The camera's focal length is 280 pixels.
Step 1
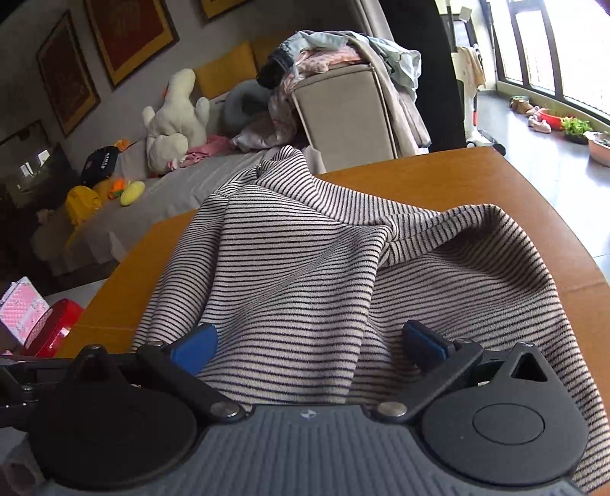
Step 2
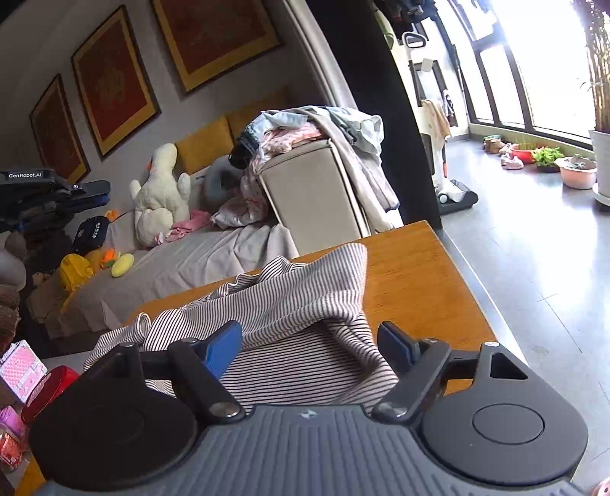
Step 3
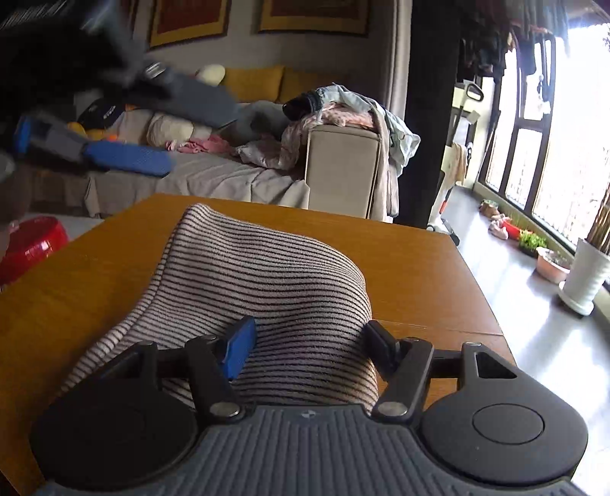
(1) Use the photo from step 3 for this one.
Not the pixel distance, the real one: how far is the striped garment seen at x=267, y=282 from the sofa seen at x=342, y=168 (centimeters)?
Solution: 83.0 cm
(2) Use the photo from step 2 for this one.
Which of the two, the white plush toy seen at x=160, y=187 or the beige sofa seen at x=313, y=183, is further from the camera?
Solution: the white plush toy
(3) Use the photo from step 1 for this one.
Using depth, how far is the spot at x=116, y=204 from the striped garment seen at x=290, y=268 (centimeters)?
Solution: 174.2 cm
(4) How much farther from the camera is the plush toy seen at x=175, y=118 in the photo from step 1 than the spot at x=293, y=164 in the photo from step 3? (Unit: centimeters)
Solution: 24.6 cm
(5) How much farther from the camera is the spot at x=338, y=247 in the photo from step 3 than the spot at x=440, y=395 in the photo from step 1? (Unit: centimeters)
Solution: 32.3 cm
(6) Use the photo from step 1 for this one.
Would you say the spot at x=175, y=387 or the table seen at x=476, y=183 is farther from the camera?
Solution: the table seen at x=476, y=183
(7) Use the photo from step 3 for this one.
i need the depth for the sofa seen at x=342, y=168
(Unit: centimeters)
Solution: 90.9 cm
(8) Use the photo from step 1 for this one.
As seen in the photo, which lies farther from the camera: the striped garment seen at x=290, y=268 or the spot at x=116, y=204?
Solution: the spot at x=116, y=204
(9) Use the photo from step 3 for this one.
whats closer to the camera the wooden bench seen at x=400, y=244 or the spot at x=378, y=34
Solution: the wooden bench seen at x=400, y=244
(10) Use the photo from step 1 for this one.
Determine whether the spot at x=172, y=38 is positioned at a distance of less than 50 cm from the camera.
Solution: no
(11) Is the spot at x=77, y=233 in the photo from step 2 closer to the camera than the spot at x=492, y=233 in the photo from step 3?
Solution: yes
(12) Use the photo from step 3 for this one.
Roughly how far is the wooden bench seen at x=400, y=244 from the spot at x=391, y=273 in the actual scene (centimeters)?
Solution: 9.6 cm
